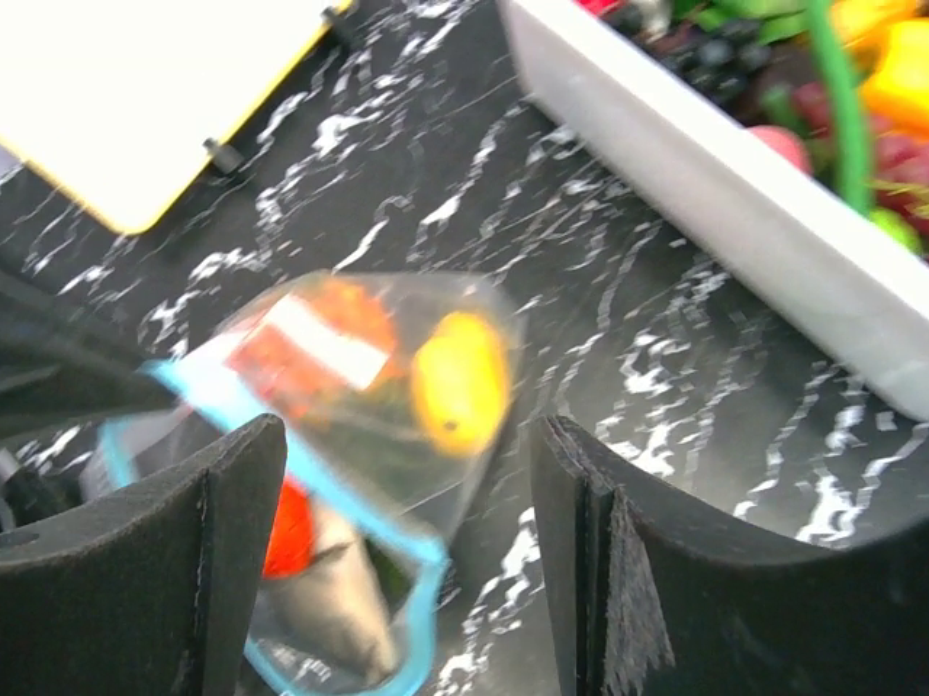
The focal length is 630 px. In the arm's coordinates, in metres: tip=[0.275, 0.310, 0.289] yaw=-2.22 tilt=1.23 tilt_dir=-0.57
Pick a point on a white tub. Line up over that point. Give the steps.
White tub: at (868, 329)
Going straight down, the gripper lands at: (514, 522)
Error right in the picture ≈ 0.194 m
Error up in the picture ≈ 0.084 m
Picture right, in the arm's axes = (cos(yaw), sin(yaw)) = (cos(-2.22), sin(-2.22)) = (-0.605, -0.797)
Picture up, in the arm's axes = (-sin(yaw), cos(yaw)) = (0.797, -0.605)
Move = error right × picture right + error up × picture up = 0.194 × (-0.605, -0.797) + 0.084 × (0.797, -0.605) = (-0.050, -0.205) m
New position = tip + move = (0.275, 0.310) + (-0.050, -0.205) = (0.225, 0.105) m
Length of the move = √((-0.050)² + (-0.205)²) = 0.211 m
Lined up before moving (within 0.02 m)? 0.211 ≥ 0.02, so no
